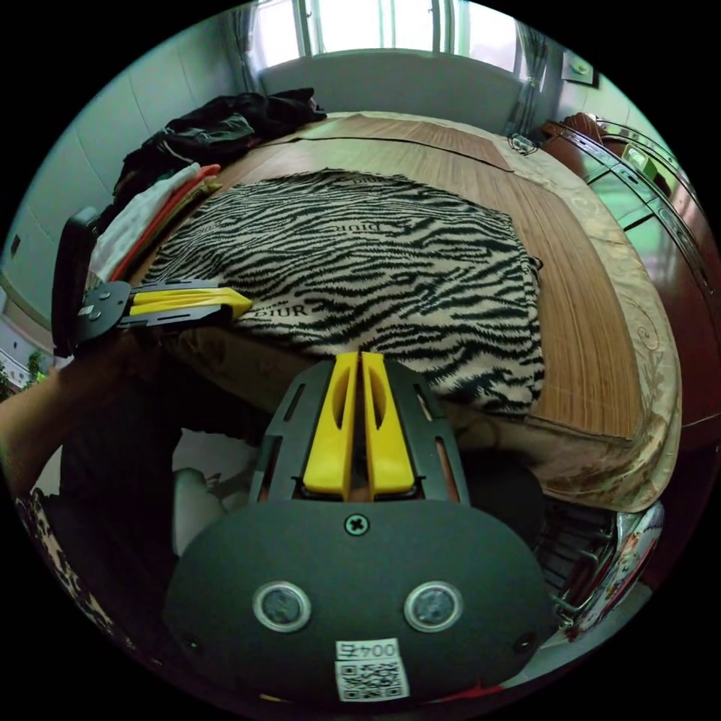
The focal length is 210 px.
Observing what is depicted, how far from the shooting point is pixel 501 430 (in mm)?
173

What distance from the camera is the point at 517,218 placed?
285 mm

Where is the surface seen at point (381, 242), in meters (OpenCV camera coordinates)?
(0.023, -0.158, 0.244)

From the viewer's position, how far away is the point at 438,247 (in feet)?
0.785

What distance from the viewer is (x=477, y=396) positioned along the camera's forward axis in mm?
166

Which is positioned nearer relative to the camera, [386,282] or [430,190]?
[386,282]

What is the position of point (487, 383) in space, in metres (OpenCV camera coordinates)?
(0.113, 0.018, 0.169)

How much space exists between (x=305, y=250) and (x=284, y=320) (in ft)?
0.360

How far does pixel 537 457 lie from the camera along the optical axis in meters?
0.158

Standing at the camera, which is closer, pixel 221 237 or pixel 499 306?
pixel 499 306

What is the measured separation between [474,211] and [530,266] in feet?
0.473

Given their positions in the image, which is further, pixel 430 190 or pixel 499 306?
pixel 430 190

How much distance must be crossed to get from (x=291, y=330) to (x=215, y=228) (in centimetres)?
32.0

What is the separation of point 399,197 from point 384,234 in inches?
5.21

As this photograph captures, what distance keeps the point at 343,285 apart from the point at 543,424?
0.268m

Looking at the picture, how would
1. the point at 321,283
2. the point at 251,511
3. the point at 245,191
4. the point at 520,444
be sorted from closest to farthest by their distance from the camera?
the point at 251,511
the point at 520,444
the point at 321,283
the point at 245,191

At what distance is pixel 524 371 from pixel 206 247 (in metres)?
0.491

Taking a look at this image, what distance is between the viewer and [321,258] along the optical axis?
0.237 m

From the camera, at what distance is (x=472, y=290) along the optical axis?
21.3 centimetres

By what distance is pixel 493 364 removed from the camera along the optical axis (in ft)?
0.576

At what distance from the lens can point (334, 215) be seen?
0.271 m

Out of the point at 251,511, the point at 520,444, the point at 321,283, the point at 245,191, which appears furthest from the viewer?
the point at 245,191

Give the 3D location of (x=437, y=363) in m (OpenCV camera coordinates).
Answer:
(0.069, 0.000, 0.187)
